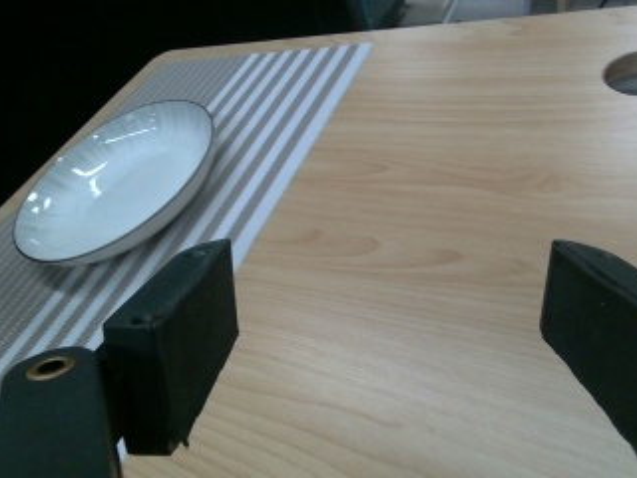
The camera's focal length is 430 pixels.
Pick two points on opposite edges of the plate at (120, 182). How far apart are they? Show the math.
True span ≈ 17.8 cm
Edge pixels: (23, 253), (212, 118)
Span in pixels = √((212 − 23)² + (253 − 118)²) = 232 px
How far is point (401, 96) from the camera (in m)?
0.345
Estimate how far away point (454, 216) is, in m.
0.256
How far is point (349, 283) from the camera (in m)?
0.249
